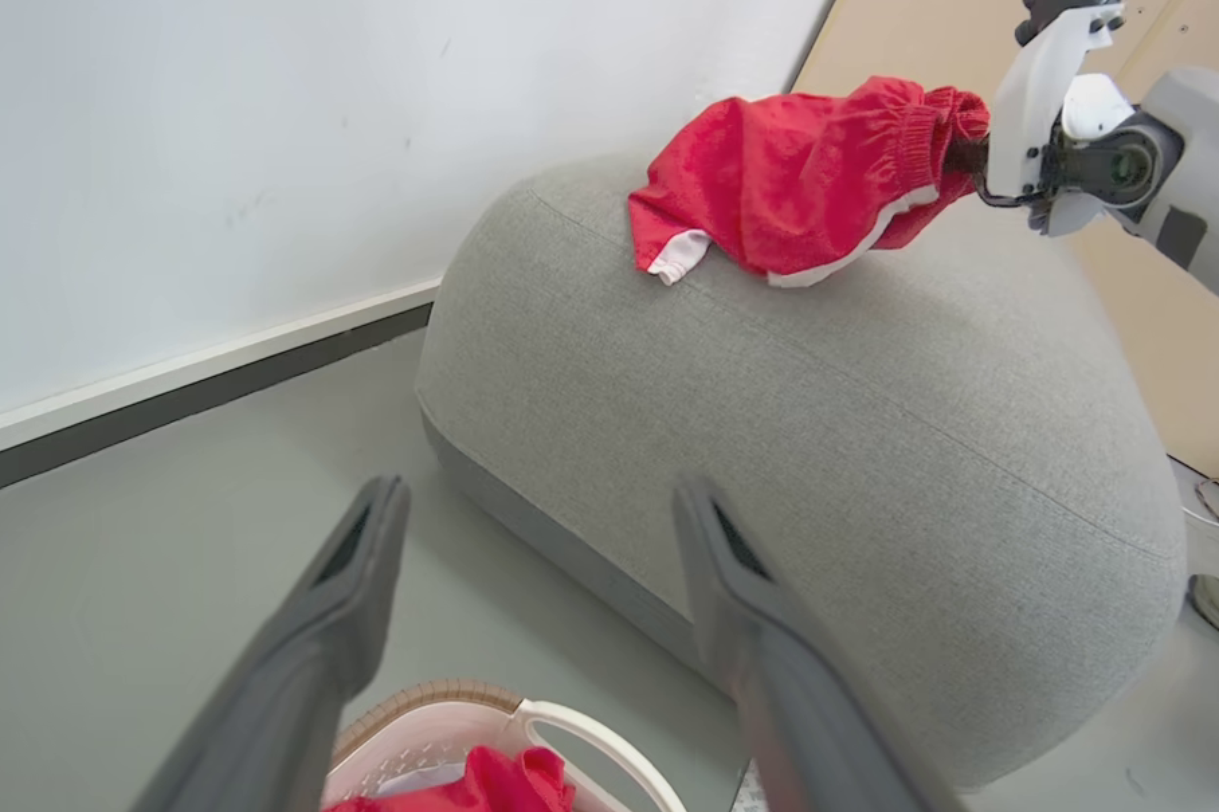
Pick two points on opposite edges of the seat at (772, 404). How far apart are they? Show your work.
Physical size ~ 53.5 cm
Edge pixels: (453, 263), (1180, 586)
Apparent size = sqrt((1180 - 453)**2 + (586 - 263)**2) = 796 px
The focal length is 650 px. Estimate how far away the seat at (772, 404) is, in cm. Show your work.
Distance from the camera = focal length * physical size / apparent size = 650 * 53.5 / 796 = 43.7 cm
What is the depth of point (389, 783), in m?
0.371
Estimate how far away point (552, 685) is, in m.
0.559
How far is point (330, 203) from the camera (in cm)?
65.7
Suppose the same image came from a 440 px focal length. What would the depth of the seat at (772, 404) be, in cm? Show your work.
Distance from the camera = focal length * physical size / apparent size = 440 * 53.5 / 796 = 29.6 cm
